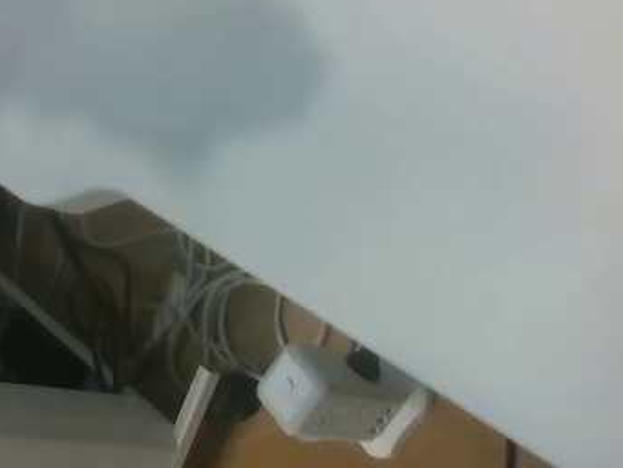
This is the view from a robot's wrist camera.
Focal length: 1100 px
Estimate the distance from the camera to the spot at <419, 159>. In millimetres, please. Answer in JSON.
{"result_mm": 317}
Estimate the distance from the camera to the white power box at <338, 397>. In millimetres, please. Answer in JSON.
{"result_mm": 841}
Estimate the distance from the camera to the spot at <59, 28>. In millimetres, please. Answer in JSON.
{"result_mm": 446}
